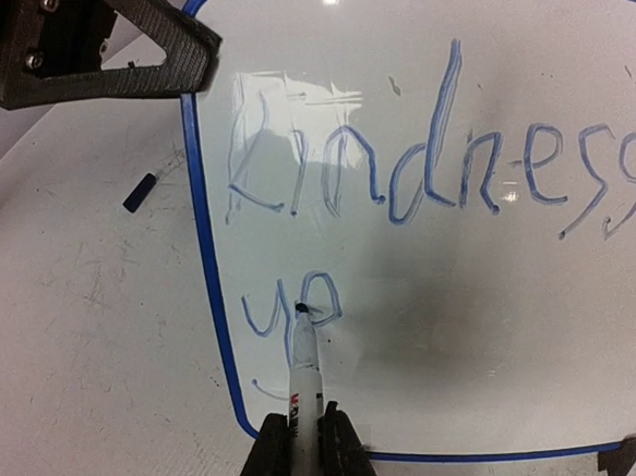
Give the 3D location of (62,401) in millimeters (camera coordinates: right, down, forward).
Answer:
(-187, 121, 214)

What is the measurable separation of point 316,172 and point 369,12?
2.12 inches

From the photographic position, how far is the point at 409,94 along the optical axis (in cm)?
10.6

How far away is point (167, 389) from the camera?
21.8 centimetres

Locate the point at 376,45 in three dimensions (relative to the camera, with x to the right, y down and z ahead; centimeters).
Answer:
(1.8, -5.8, 10.2)

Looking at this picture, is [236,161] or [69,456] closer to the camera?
[236,161]

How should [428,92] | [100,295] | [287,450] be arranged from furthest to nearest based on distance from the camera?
[100,295] > [428,92] > [287,450]

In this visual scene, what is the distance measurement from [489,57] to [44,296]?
0.358 meters

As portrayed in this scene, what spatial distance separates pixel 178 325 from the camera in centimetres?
24.5

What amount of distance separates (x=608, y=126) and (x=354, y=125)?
86 millimetres

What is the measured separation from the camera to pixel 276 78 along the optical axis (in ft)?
0.363

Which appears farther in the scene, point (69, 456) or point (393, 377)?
point (69, 456)

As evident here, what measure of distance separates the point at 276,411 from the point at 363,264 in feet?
0.288

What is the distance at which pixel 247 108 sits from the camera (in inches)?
4.55

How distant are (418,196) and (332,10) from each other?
64 millimetres

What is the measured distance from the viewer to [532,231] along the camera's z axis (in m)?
0.113

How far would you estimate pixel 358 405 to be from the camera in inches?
6.06

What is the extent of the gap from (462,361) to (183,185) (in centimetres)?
27.7

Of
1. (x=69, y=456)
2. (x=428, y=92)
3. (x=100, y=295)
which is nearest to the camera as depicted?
(x=428, y=92)

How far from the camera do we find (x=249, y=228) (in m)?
0.131

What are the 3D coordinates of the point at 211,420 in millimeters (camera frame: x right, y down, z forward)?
(-65, 112, 205)

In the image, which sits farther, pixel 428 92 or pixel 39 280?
pixel 39 280

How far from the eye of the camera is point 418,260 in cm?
12.5
